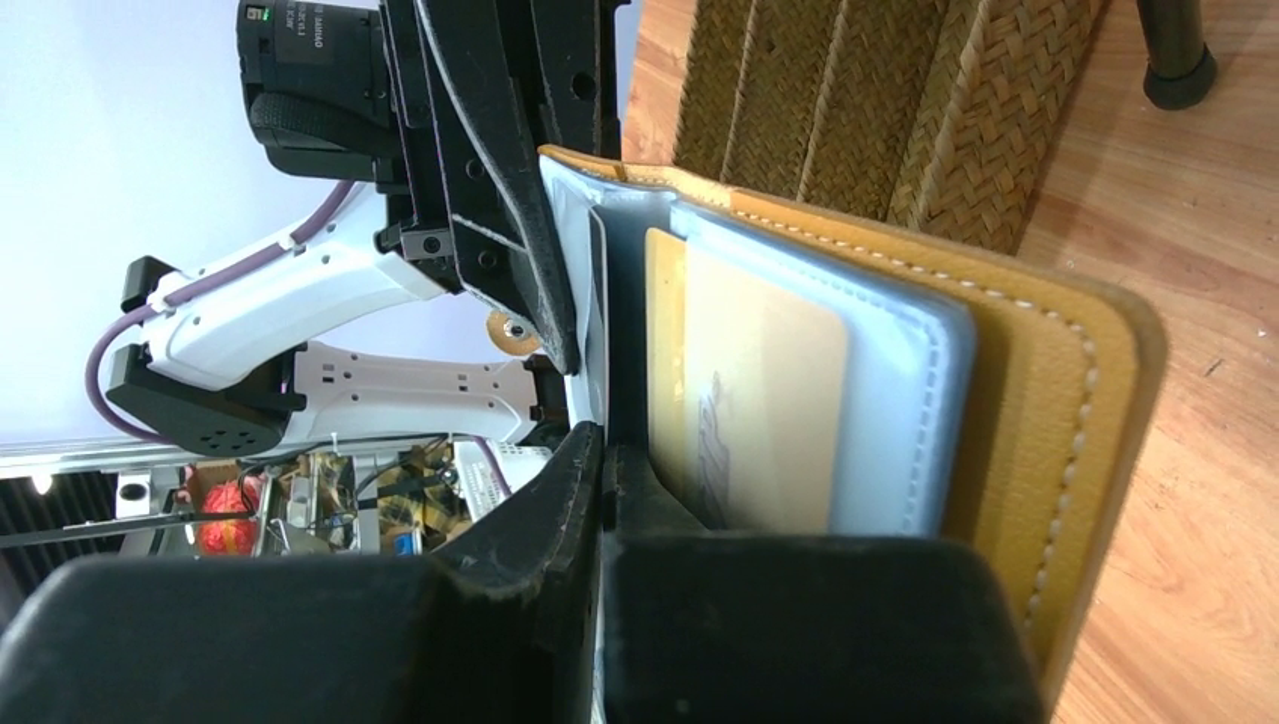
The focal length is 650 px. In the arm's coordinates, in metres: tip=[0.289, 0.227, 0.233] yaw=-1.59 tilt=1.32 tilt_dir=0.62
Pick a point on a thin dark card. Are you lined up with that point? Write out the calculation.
Thin dark card: at (598, 331)
Spot straight below the gripper: (1176, 407)
Error right in the picture ~ 0.000 m
Error up in the picture ~ 0.025 m
Picture right, in the arm's axes = (cos(yaw), sin(yaw)) = (cos(-1.59), sin(-1.59)) = (-0.019, -1.000)
Picture up, in the arm's axes = (-sin(yaw), cos(yaw)) = (1.000, -0.019)
Move = error right * picture right + error up * picture up = 0.000 * (-0.019, -1.000) + 0.025 * (1.000, -0.019) = (0.025, 0.000) m
Target = tip + move = (0.289, 0.227) + (0.025, 0.000) = (0.314, 0.227) m
Length of the move = sqrt(0.025**2 + 0.000**2) = 0.025 m
Lined up (within 0.02 m)? 0.025 >= 0.02, so no
